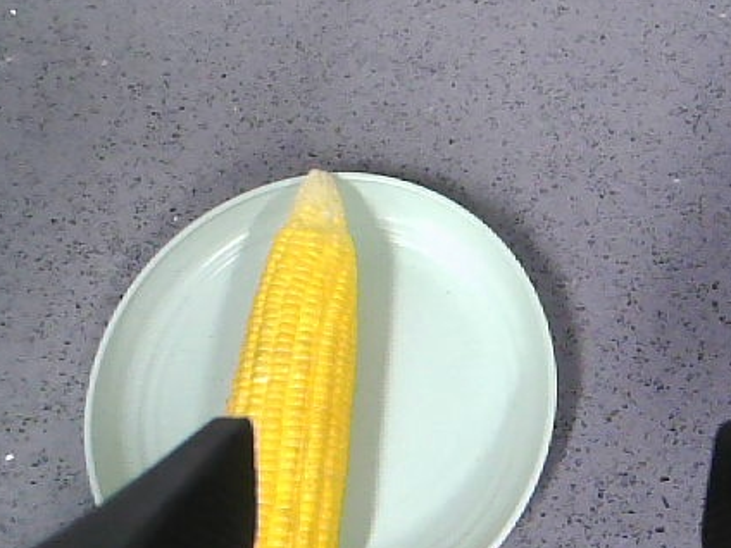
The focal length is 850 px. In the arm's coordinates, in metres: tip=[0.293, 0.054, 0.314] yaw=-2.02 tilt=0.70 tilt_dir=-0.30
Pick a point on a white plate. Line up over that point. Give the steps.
White plate: pixel (456, 404)
Spot straight below the gripper: (538, 527)
Error right in the picture ≈ -0.035 m
Error up in the picture ≈ 0.050 m
Picture right, in the arm's axes = (cos(yaw), sin(yaw)) = (cos(-2.02), sin(-2.02)) = (-0.434, -0.901)
Picture up, in the arm's axes = (-sin(yaw), cos(yaw)) = (0.901, -0.434)
Move = error right × picture right + error up × picture up = -0.035 × (-0.434, -0.901) + 0.050 × (0.901, -0.434) = (0.060, 0.010) m
New position = tip + move = (0.293, 0.054) + (0.060, 0.010) = (0.353, 0.064) m
Distance to move = √(0.060² + 0.010²) = 0.061 m
Lined up before moving (within 0.02 m)? 0.061 ≥ 0.02, so no
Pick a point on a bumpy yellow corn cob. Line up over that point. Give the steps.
Bumpy yellow corn cob: pixel (293, 378)
Spot straight below the gripper: (538, 527)
Error right in the picture ≈ -0.092 m
Error up in the picture ≈ 0.052 m
Picture right, in the arm's axes = (cos(yaw), sin(yaw)) = (cos(-2.02), sin(-2.02)) = (-0.434, -0.901)
Picture up, in the arm's axes = (-sin(yaw), cos(yaw)) = (0.901, -0.434)
Move = error right × picture right + error up × picture up = -0.092 × (-0.434, -0.901) + 0.052 × (0.901, -0.434) = (0.087, 0.060) m
New position = tip + move = (0.293, 0.054) + (0.087, 0.060) = (0.380, 0.114) m
Distance to move = √(0.087² + 0.060²) = 0.106 m
Lined up before moving (within 0.02 m)? 0.106 ≥ 0.02, so no
